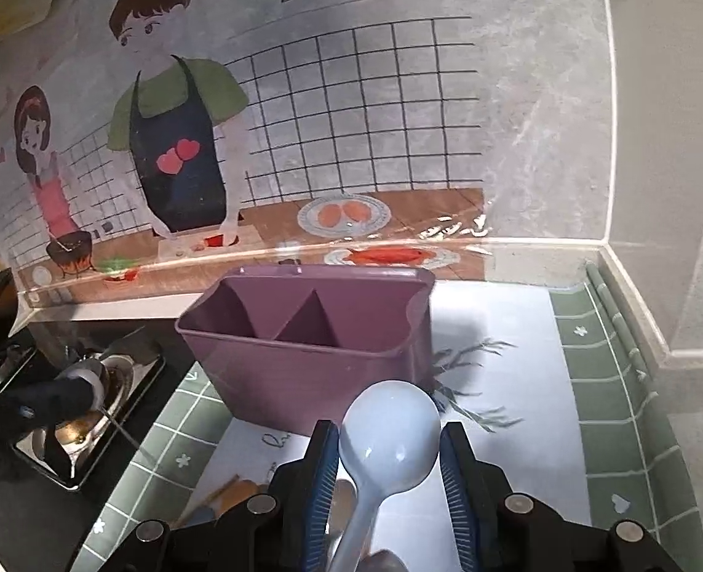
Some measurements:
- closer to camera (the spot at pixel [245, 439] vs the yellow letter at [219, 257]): not in this picture
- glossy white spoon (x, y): [390, 441]
